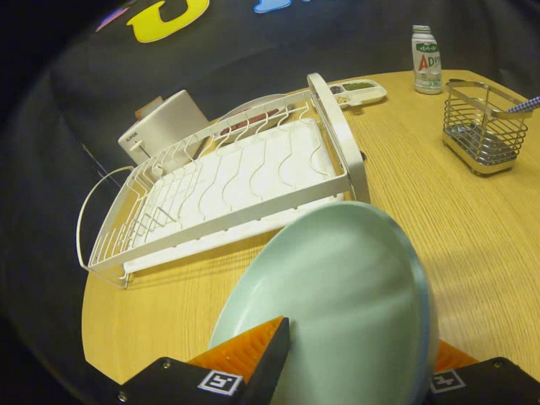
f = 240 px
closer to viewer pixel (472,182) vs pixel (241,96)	pixel (472,182)
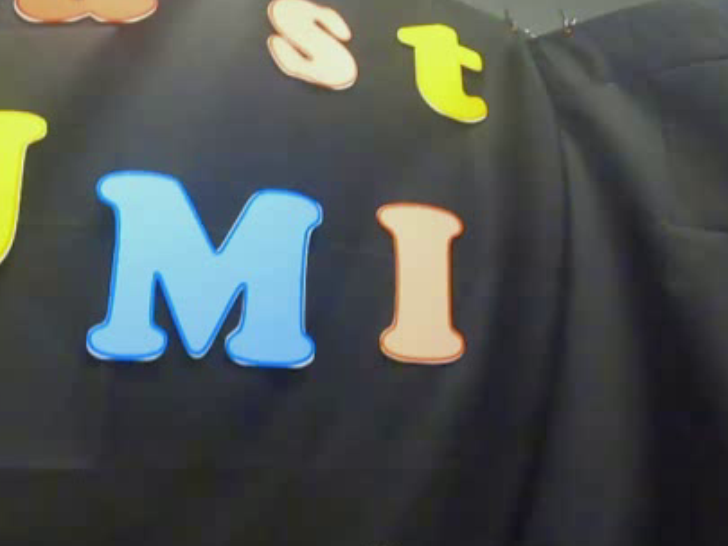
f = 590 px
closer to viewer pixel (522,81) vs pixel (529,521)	pixel (529,521)
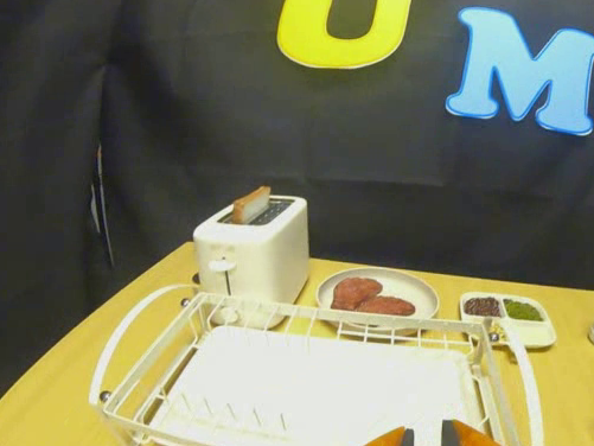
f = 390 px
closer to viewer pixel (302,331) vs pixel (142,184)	pixel (302,331)
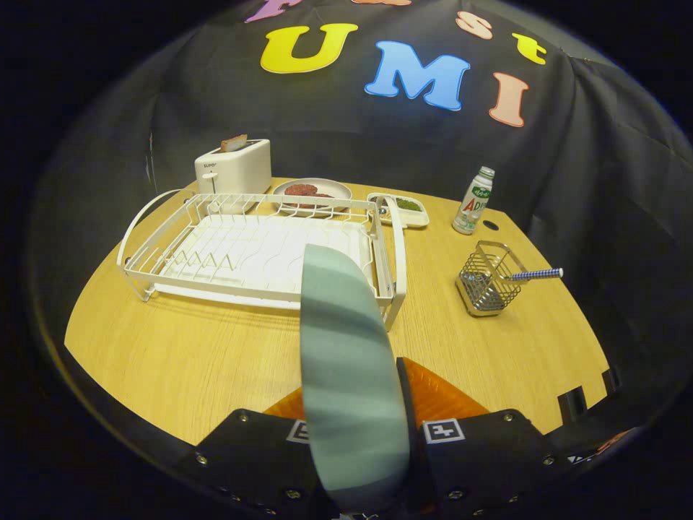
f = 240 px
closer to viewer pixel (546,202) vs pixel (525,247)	pixel (525,247)
